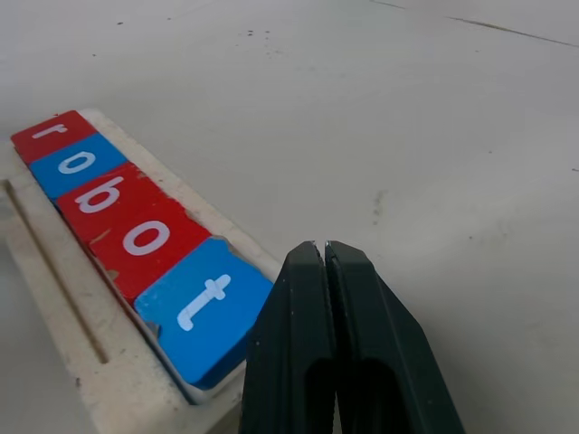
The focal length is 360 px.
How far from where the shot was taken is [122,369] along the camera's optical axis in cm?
9.0

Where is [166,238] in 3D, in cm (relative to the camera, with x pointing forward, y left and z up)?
(11.2, 3.8, -0.7)

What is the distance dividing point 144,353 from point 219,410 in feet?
0.084

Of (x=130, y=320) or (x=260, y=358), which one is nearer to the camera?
(x=260, y=358)

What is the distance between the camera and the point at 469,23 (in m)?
0.227

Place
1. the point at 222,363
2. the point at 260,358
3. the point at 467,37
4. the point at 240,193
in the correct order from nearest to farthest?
the point at 260,358 < the point at 222,363 < the point at 240,193 < the point at 467,37

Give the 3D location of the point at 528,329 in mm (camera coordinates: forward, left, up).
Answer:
(90, -63, -29)

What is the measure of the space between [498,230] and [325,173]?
0.063m

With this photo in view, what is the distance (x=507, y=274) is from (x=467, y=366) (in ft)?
0.108

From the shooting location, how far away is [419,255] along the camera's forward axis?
0.109m

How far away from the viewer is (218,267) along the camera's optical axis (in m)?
0.103

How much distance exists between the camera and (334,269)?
81mm

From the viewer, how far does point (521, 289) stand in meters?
0.098

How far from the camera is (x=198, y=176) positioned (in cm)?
14.6

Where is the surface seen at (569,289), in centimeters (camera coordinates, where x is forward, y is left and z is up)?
(9.7, -7.8, -2.0)

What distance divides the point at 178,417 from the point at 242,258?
4.7 centimetres

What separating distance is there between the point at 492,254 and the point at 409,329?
57mm

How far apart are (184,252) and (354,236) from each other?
0.178 feet

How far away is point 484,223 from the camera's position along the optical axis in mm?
115

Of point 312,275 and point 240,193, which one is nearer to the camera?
point 312,275

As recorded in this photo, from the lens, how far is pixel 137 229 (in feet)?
0.382

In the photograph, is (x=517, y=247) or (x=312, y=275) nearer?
(x=312, y=275)

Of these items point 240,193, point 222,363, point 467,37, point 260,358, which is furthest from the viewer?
point 467,37
